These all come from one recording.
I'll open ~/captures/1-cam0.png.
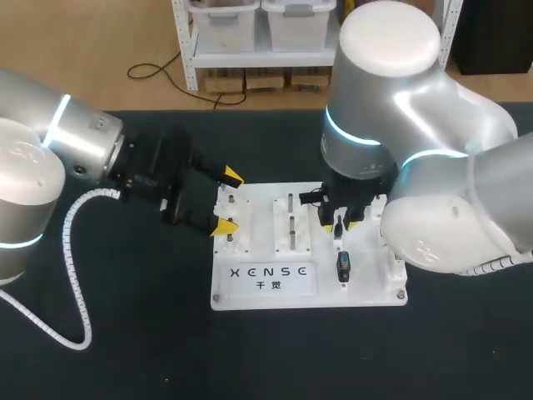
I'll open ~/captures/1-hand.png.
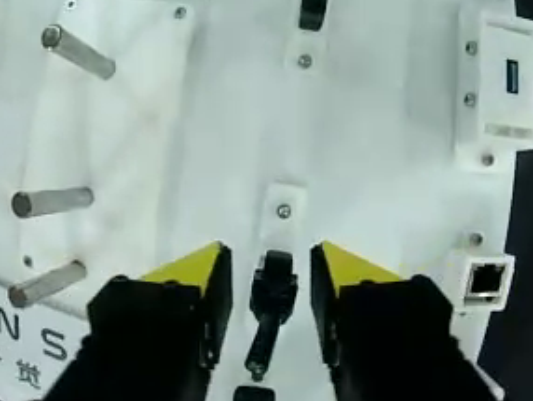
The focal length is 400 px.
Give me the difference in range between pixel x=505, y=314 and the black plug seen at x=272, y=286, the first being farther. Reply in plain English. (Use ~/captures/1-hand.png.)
By about 1.7 inches.
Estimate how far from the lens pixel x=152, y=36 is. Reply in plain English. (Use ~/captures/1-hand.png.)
Close to 5.3 inches.
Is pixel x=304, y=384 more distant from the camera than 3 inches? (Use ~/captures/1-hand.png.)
Yes
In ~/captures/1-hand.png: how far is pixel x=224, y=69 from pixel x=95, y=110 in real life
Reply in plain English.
2.1 inches
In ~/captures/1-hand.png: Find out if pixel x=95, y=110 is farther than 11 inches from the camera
No
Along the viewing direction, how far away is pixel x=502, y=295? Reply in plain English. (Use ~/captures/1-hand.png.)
Close to 4.9 inches.
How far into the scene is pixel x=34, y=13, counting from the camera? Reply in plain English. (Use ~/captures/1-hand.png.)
It's 5.5 inches away.
